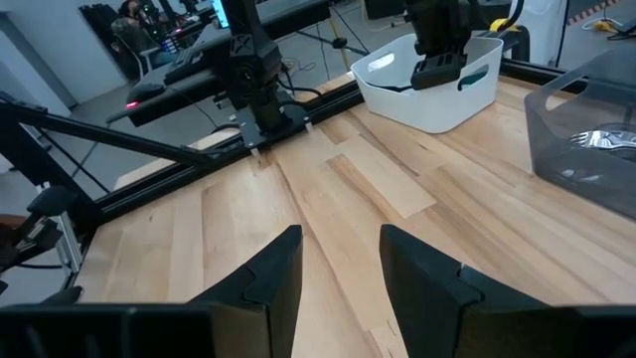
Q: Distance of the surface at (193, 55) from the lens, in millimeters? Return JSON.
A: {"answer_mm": 1047}
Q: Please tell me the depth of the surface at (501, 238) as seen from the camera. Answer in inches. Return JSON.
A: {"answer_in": 11.4}
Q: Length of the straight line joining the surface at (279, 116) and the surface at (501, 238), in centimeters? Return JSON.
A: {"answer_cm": 40.9}
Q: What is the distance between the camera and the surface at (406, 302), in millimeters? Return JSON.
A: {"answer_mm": 85}
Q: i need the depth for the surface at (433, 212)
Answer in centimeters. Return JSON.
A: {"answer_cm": 33.9}
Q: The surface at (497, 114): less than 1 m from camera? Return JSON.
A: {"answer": true}
